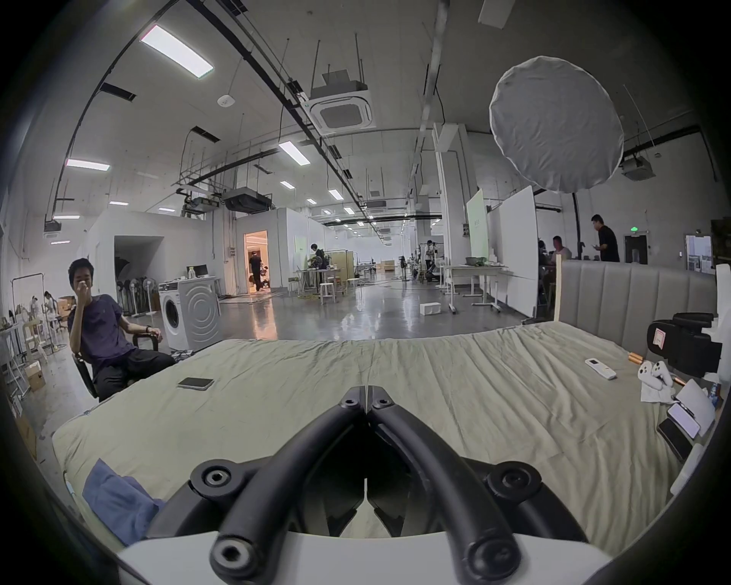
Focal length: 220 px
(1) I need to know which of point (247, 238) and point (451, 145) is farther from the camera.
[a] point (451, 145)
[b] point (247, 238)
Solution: b
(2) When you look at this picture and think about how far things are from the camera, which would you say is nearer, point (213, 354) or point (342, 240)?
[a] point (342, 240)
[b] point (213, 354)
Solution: b
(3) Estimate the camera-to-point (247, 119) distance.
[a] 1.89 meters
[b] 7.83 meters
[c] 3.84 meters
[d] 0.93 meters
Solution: c
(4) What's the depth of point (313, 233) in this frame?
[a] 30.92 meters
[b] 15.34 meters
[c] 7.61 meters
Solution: c
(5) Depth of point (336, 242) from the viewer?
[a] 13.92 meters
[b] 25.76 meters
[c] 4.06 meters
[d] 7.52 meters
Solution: d
